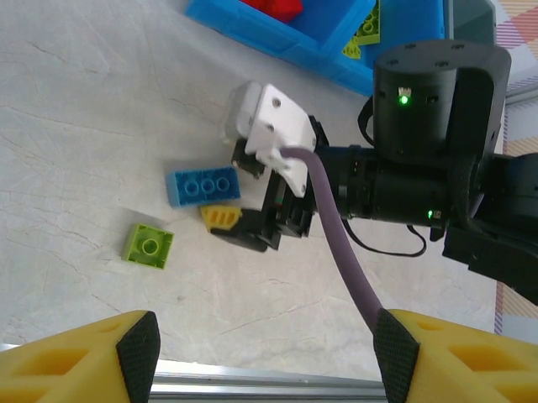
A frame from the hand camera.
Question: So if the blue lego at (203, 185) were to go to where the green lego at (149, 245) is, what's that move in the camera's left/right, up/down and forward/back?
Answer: 3.8 cm to the left; 5.1 cm down; 3.3 cm back

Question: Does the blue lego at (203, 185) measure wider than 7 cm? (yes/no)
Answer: no

